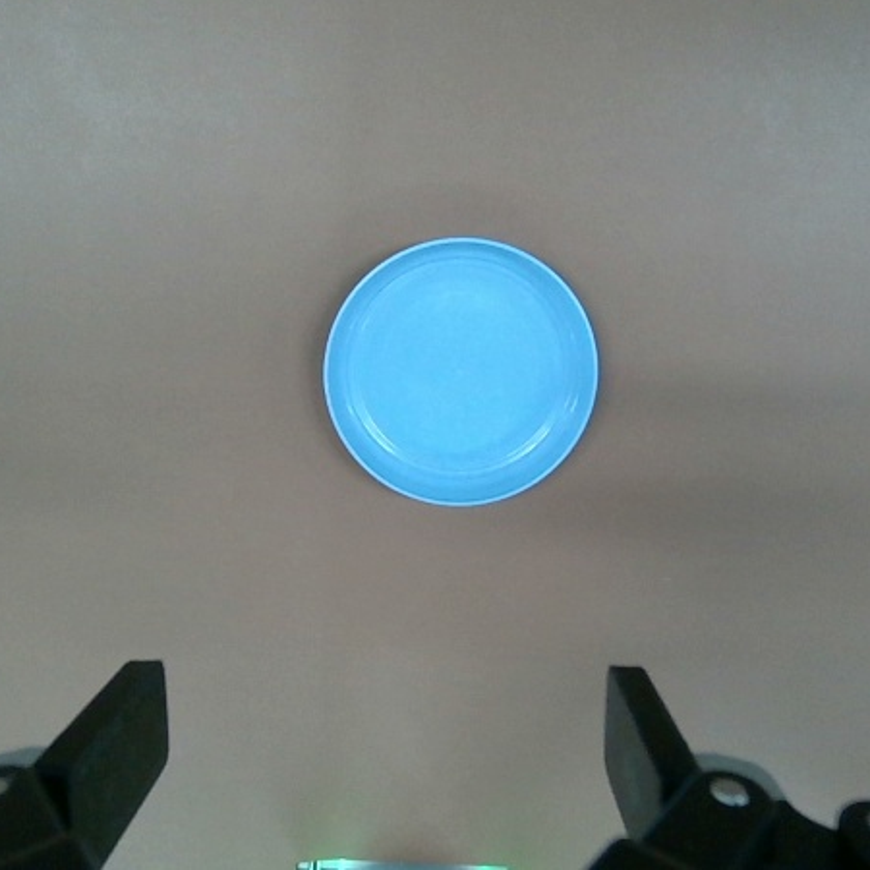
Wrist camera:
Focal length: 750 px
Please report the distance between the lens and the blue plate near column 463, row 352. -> I'd estimate 0.553 m.
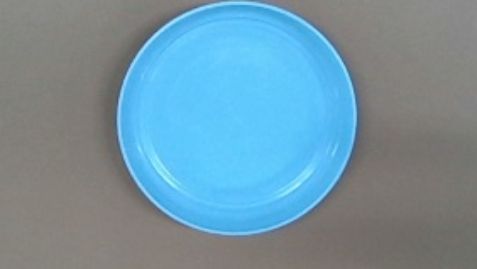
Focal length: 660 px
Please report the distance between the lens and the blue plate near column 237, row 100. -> I'd estimate 0.554 m.
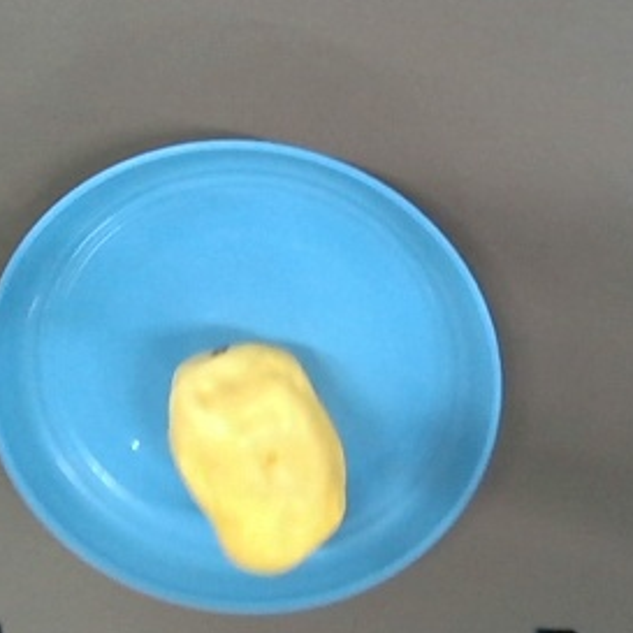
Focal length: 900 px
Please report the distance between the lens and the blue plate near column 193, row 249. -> I'd estimate 0.341 m.
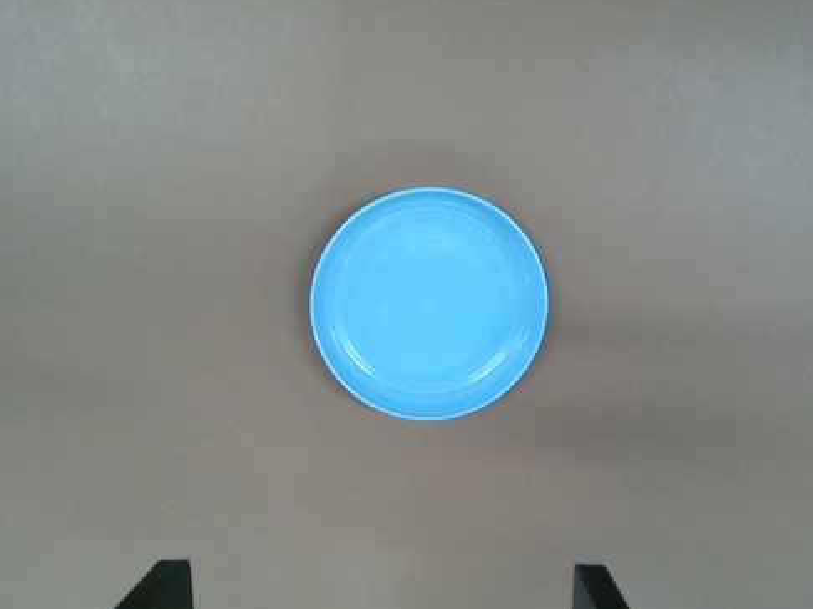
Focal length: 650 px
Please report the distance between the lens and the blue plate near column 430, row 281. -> I'd estimate 0.551 m.
